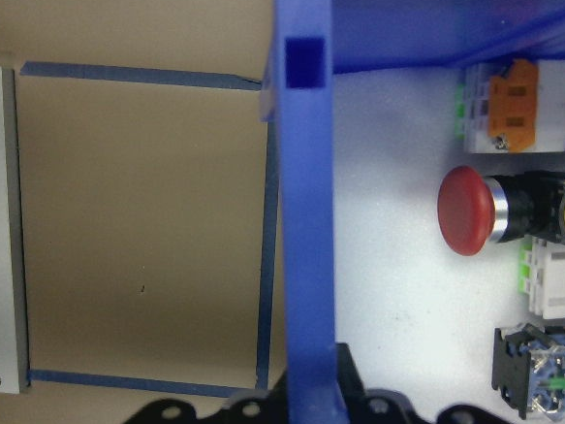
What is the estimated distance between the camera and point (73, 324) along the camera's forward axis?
357 millimetres

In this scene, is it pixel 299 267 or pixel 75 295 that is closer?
pixel 299 267

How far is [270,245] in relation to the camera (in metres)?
0.335

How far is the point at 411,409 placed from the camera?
11.5 centimetres

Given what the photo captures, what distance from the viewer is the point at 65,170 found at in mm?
335

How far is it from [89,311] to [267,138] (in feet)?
0.642

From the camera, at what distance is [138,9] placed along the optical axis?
30.9cm

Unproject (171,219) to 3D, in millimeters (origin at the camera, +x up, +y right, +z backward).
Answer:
(-6, -83, -337)

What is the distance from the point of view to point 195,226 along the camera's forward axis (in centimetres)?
33.6

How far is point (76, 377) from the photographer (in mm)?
366

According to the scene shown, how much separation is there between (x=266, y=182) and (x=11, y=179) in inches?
7.43

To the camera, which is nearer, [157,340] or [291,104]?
[291,104]

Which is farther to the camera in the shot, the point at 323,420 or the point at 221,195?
the point at 221,195

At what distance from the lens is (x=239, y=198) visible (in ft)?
1.081

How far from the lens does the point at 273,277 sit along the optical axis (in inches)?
13.38

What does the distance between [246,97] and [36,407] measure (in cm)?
30.7

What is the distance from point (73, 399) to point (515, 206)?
362 millimetres

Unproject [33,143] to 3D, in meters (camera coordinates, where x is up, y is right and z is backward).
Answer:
(0.051, -0.184, -0.332)

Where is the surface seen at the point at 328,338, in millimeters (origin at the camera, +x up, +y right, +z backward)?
(-28, 10, -100)

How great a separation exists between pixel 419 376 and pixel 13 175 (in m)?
0.335

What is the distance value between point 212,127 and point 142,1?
97 mm
